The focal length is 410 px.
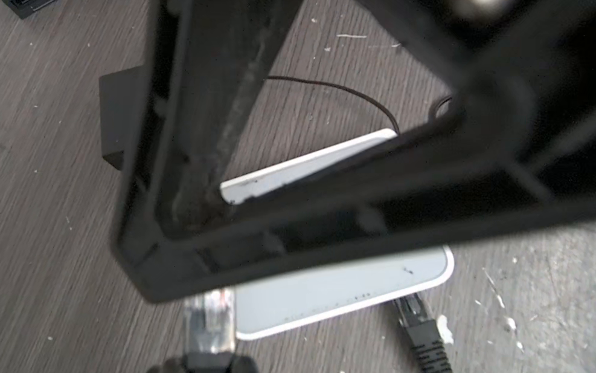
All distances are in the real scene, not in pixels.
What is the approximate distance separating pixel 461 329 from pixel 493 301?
1.9 centimetres

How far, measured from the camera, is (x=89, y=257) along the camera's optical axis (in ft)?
0.70

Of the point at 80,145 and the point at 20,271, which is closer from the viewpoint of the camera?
the point at 20,271

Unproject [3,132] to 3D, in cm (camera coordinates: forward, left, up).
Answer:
(23.5, 19.7, 3.4)

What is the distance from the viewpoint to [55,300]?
208 millimetres

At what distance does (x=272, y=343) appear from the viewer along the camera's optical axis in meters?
0.21

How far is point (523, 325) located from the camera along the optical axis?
214 mm

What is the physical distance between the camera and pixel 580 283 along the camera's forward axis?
0.22 meters

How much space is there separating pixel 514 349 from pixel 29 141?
282 mm

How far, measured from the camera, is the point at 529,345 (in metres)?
0.21

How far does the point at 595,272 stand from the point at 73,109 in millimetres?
287

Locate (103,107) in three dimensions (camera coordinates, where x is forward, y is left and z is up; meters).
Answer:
(0.212, 0.111, 0.043)

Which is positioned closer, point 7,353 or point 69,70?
point 7,353

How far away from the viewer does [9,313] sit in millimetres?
206

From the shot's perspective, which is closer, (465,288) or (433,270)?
(433,270)

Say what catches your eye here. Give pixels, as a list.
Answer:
- clear plug (211, 324)

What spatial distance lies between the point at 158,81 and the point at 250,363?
0.06 m

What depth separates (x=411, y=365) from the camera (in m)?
0.21
